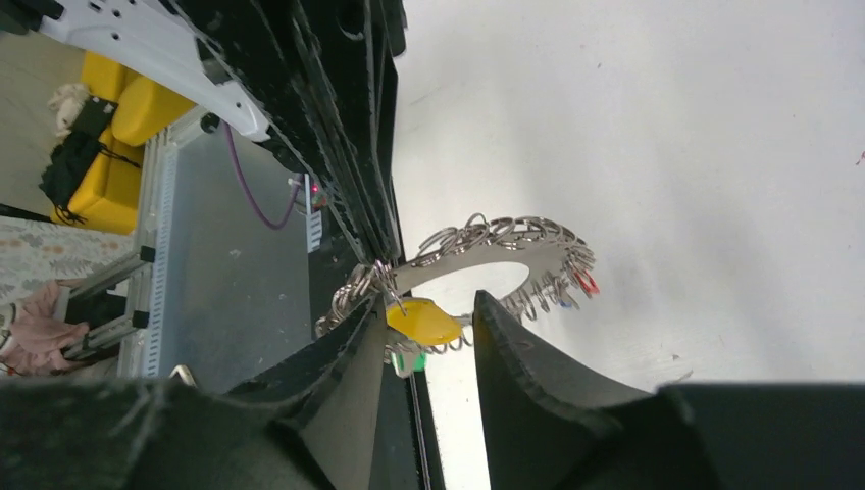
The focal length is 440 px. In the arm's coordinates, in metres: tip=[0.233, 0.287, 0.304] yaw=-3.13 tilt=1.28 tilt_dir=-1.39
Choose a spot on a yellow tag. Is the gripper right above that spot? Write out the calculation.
Yellow tag: at (424, 324)
Where the gripper would land: (594, 367)
Offset right in the picture ~ -0.027 m
Offset up in the picture ~ 0.001 m
Picture right, in the arm's axes = (cos(yaw), sin(yaw)) = (cos(-3.13), sin(-3.13)) = (-1.000, -0.012)
Picture up, in the arm's axes = (-sin(yaw), cos(yaw)) = (0.012, -1.000)
Move = offset right * picture right + offset up * picture up = -0.027 * (-1.000, -0.012) + 0.001 * (0.012, -1.000) = (0.027, -0.001) m
Goal = tip + move = (0.233, 0.287) + (0.027, -0.001) = (0.260, 0.286) m
Distance to move = sqrt(0.027**2 + (-0.001)**2) = 0.027 m
Lined up (within 0.02 m)? 0.027 >= 0.02, so no
